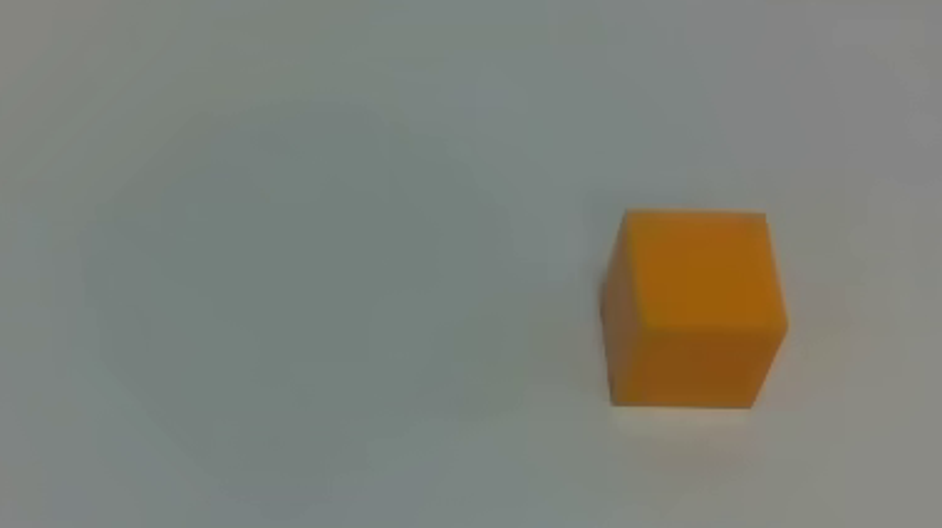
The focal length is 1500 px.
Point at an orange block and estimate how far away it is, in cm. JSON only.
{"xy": [692, 298], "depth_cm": 31.7}
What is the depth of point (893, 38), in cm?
41.7
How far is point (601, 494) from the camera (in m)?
0.32
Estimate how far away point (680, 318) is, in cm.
31.5
